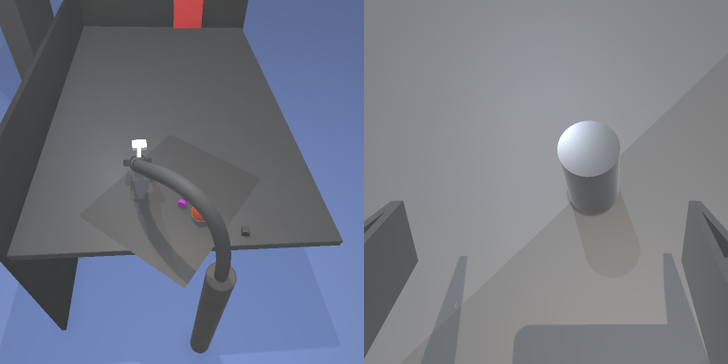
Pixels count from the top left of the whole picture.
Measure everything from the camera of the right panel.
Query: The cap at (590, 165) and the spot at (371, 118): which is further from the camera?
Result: The spot at (371, 118).
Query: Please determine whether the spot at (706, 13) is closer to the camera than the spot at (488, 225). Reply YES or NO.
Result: NO.
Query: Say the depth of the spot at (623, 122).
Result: Approx. 145 millimetres.
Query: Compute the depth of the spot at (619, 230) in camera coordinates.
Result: Approx. 129 millimetres.
